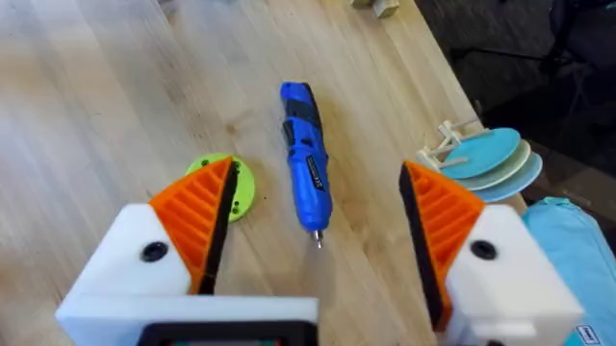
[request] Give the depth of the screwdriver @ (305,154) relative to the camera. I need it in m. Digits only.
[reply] 0.458
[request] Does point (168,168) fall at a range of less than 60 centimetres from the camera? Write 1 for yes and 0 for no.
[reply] 1
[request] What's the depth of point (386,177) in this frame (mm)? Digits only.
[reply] 538
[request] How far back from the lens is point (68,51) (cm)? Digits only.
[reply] 43.0
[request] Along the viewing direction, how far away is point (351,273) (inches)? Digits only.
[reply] 19.3
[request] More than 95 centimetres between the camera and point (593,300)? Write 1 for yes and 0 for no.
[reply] 0
